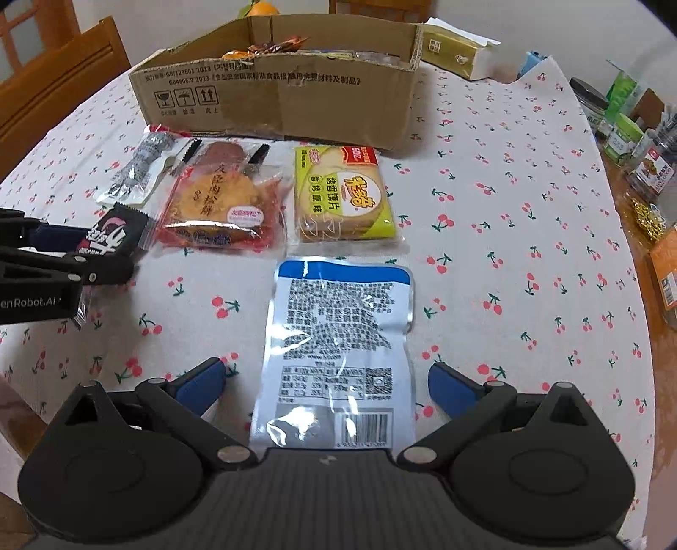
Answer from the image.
Depth reading at the surface at 406,247 (centimetres)? Just the number.
=> 19.1
How far is the surface at 114,237 located from the surface at 586,237 (centimetres)? Just the number.
=> 37.0
I wonder if the surface at 586,237 is further away from the camera than the surface at 186,276. (Y/N)
=> Y.
When you look at this photo, can you tell me which of the two, the surface at 114,237 or the surface at 134,192, is positioned farther away from the camera that took it?
=> surface at 134,192
I'd like to know the distance between the surface at 406,247 and the surface at 186,276. (Unit: centimetres) Just the number.
=> 13.6
